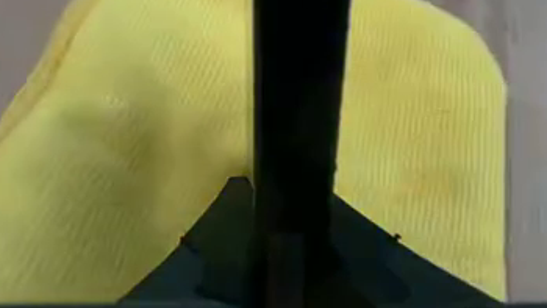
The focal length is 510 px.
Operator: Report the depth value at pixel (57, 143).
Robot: 12.6 cm.
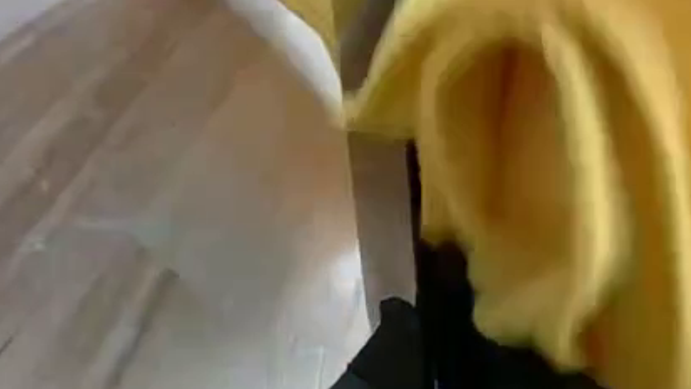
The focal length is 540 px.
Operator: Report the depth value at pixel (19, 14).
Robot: 13.1 cm.
